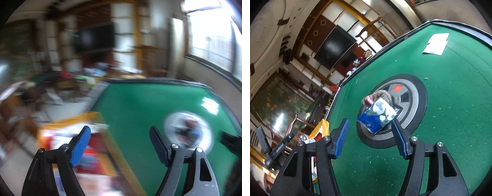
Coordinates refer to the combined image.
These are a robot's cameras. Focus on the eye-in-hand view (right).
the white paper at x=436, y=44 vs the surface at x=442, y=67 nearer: surface at x=442, y=67
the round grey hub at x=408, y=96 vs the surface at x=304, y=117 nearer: round grey hub at x=408, y=96
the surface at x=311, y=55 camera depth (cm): 228
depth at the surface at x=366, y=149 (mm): 209
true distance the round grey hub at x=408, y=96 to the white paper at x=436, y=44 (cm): 24
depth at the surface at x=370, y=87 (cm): 39
